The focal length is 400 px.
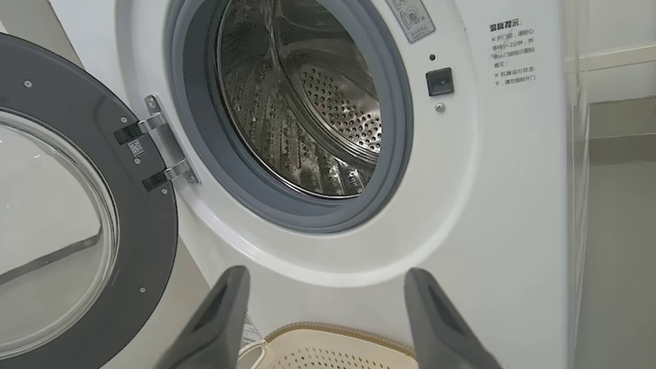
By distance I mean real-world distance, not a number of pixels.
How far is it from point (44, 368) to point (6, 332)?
6.8cm

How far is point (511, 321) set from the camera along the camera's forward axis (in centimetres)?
42.7

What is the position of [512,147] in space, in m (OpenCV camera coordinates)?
(0.152, -0.030, 0.337)

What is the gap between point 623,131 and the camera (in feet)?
3.145

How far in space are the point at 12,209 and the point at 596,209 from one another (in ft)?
3.353

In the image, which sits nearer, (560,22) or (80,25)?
(560,22)

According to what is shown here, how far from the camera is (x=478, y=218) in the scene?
15.16 inches

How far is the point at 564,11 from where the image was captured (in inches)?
11.18

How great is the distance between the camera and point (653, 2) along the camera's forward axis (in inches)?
36.57

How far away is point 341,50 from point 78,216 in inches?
19.52

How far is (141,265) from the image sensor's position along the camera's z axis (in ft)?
1.796

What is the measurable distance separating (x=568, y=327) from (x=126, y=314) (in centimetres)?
55.4

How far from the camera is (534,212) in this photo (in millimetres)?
355

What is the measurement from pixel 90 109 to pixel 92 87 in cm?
2.7

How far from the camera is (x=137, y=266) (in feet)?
1.783

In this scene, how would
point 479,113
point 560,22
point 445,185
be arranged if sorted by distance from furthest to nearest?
1. point 445,185
2. point 479,113
3. point 560,22

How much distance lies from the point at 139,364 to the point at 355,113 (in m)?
0.704

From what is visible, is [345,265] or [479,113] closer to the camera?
[479,113]

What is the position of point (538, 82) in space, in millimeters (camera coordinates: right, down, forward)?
(156, -75, 304)

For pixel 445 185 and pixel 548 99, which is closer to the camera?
pixel 548 99

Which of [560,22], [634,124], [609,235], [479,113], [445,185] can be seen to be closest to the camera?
[560,22]

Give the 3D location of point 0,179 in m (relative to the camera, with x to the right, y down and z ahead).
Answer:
(-0.378, -0.006, 0.437)

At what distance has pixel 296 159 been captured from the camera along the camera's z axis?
0.640 m
